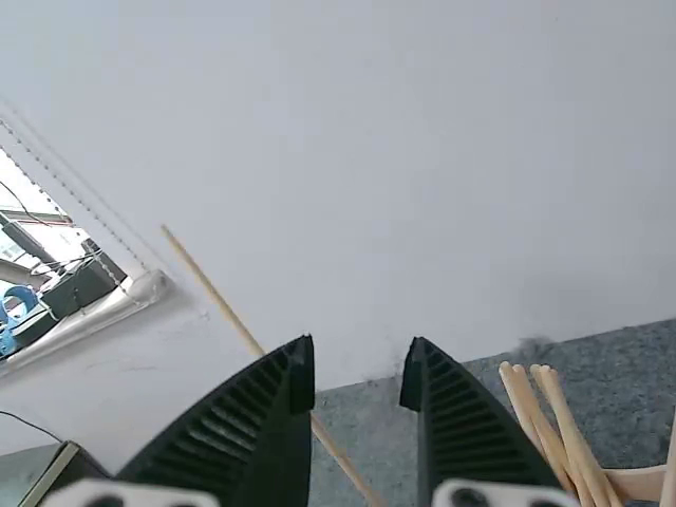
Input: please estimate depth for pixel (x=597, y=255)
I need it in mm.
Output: Approximately 428 mm.
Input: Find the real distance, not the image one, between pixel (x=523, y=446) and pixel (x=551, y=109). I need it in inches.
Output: Close to 13.2 in.
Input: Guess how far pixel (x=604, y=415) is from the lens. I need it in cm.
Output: That's 41.6 cm.
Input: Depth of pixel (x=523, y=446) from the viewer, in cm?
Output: I'd say 8.7 cm.
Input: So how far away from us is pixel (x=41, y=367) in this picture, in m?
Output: Close to 0.870 m.
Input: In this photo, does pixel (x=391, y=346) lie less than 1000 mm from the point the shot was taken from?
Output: yes
